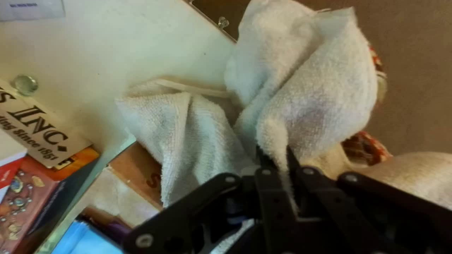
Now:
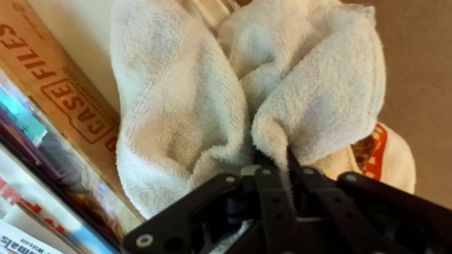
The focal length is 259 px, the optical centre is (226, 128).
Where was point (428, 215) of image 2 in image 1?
on the gripper
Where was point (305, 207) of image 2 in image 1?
on the gripper
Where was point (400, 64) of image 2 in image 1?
[401, 64]
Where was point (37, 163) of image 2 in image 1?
out of view
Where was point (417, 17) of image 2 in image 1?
[407, 19]
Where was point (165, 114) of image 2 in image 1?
hidden
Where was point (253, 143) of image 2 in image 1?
moved
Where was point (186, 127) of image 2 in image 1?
hidden
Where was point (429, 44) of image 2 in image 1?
[424, 42]
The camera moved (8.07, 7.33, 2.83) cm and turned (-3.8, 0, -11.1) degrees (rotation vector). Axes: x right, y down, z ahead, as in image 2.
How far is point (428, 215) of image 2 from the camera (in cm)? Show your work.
Match in image 1: it moves with the camera, so can't triangulate
Depth ≈ 9.5 cm
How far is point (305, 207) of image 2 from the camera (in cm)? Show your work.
Match in image 1: it moves with the camera, so can't triangulate
Depth ≈ 11.4 cm
